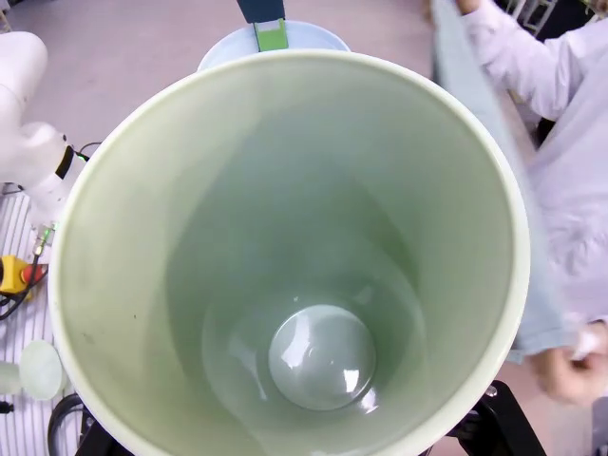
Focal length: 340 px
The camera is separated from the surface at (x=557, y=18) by 1.28m.
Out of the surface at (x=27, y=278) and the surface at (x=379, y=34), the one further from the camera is the surface at (x=379, y=34).
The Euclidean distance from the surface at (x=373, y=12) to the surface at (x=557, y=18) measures 1.29m.
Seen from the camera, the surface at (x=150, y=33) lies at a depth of 1.93m.
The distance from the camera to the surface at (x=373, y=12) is 2.09m.
